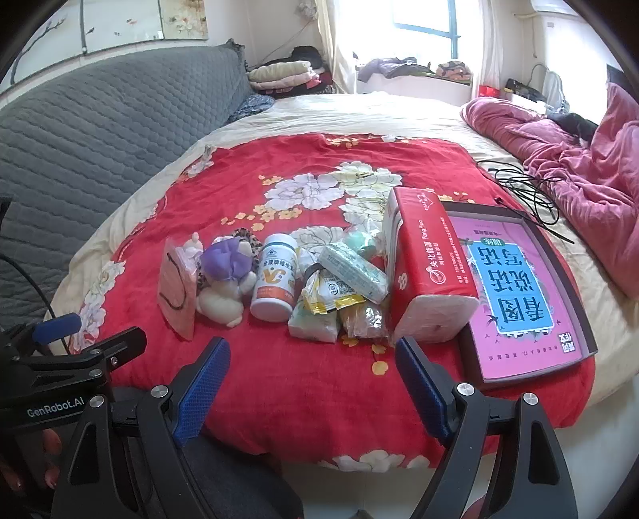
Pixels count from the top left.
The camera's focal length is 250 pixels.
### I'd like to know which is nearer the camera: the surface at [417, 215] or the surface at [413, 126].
surface at [417, 215]

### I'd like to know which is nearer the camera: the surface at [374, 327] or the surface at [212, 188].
surface at [374, 327]

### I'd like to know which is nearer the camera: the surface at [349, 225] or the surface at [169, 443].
surface at [169, 443]

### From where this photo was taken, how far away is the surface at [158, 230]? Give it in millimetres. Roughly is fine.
442

